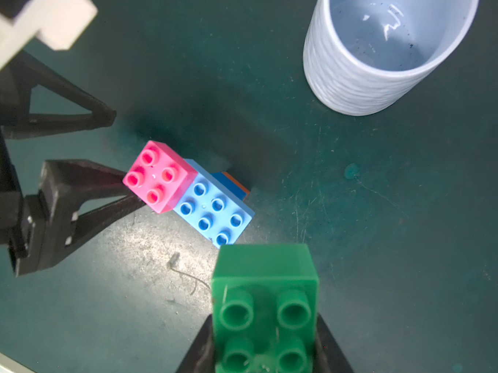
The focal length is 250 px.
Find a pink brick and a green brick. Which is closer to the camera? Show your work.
Pink brick: at (160, 177), depth ≈ 15.7 cm
Green brick: at (250, 368), depth ≈ 7.0 cm
Compare the depths: 7.0 < 15.7
Closer to the camera: green brick
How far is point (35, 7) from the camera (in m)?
0.10
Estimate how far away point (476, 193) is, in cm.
23.5
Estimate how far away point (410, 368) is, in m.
0.25
